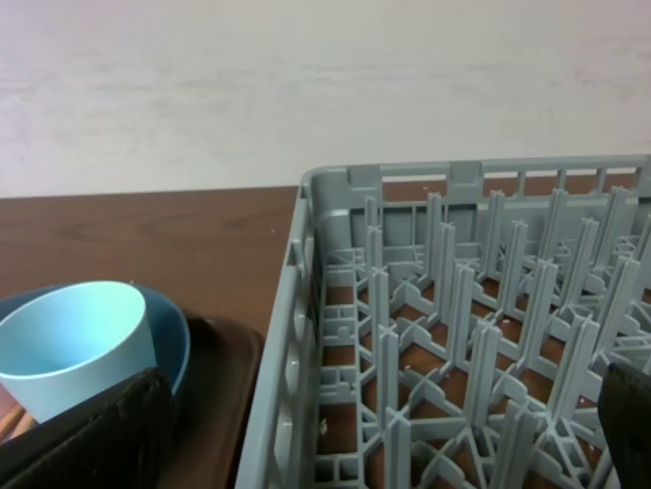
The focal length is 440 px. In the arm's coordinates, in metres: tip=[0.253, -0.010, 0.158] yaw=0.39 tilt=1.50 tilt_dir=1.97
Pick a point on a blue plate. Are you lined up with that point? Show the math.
Blue plate: pixel (167, 321)
Going straight down, the gripper lands: below the image
Offset right in the image ≈ -0.151 m
Offset up in the image ≈ 0.174 m
Image right, in the arm's axes = (cos(yaw), sin(yaw)) = (cos(0.39), sin(0.39)) = (0.925, 0.380)
Image up, in the arm's axes = (-sin(yaw), cos(yaw)) = (-0.380, 0.925)
Move = offset right × image right + offset up × image up = -0.151 × (0.925, 0.380) + 0.174 × (-0.380, 0.925) = (-0.206, 0.104) m
Goal = tip + move = (0.253, -0.010) + (-0.206, 0.104) = (0.047, 0.094) m
Length of the move = √((-0.206)² + 0.104²) = 0.231 m
Lined up (within 0.02 m)? 0.231 ≥ 0.02, so no
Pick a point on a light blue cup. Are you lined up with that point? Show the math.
Light blue cup: pixel (71, 344)
Going straight down, the gripper lands: below the image
Offset right in the image ≈ -0.194 m
Offset up in the image ≈ 0.137 m
Image right, in the arm's axes = (cos(yaw), sin(yaw)) = (cos(0.39), sin(0.39)) = (0.925, 0.380)
Image up, in the arm's axes = (-sin(yaw), cos(yaw)) = (-0.380, 0.925)
Move = offset right × image right + offset up × image up = -0.194 × (0.925, 0.380) + 0.137 × (-0.380, 0.925) = (-0.232, 0.053) m
Goal = tip + move = (0.253, -0.010) + (-0.232, 0.053) = (0.021, 0.043) m
Length of the move = √((-0.232)² + 0.053²) = 0.238 m
Lined up (within 0.02 m)? 0.238 ≥ 0.02, so no
